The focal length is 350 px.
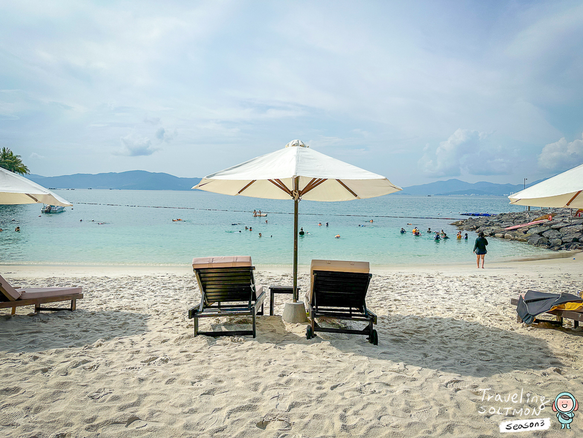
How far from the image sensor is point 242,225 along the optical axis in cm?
3819

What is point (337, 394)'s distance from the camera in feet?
9.80

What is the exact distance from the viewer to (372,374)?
3.38 meters

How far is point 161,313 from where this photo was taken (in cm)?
550

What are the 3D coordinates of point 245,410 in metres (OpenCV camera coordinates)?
(-0.36, 1.50, 2.73)

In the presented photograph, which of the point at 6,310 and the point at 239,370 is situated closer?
the point at 239,370

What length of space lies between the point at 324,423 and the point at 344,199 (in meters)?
3.96

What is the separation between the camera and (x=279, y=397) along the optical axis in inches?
115

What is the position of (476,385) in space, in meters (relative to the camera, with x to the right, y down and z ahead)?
(1.68, 1.51, 3.17)

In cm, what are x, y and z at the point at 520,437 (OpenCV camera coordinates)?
(161, 154, 246)

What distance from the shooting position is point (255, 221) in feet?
144

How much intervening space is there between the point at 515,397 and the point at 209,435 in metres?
2.54

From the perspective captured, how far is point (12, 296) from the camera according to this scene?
462cm

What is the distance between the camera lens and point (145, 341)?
13.7 ft

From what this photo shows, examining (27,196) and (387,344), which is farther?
(27,196)

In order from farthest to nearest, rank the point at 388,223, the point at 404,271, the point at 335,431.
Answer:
the point at 388,223, the point at 404,271, the point at 335,431

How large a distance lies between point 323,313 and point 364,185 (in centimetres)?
224

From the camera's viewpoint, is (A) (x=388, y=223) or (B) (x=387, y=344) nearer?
(B) (x=387, y=344)

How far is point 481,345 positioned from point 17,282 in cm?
984

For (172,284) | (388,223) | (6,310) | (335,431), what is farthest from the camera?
(388,223)

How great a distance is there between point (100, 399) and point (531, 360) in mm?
4253

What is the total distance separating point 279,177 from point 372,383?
2.22m

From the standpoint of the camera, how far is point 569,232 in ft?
80.4
